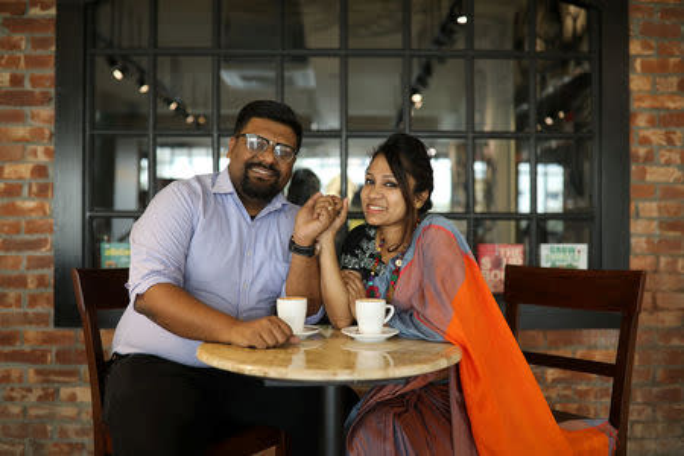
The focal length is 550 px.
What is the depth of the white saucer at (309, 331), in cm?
157.5
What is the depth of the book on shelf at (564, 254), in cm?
293.2
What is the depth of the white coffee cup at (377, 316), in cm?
154.4
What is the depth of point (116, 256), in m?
2.844
